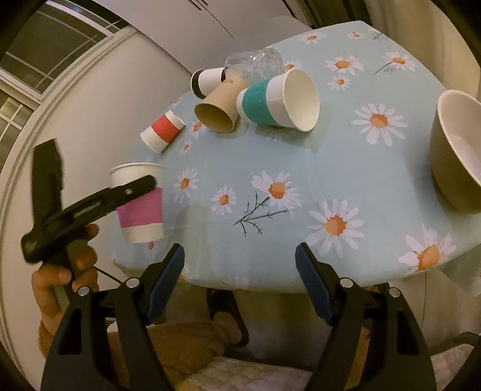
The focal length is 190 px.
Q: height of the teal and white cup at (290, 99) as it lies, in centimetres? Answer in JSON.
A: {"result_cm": 7.0}
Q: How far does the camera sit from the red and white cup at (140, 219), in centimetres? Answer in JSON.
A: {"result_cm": 18.9}
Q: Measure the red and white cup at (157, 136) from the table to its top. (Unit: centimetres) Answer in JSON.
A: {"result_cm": 6.7}
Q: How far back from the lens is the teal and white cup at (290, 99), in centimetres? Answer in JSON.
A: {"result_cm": 16.4}
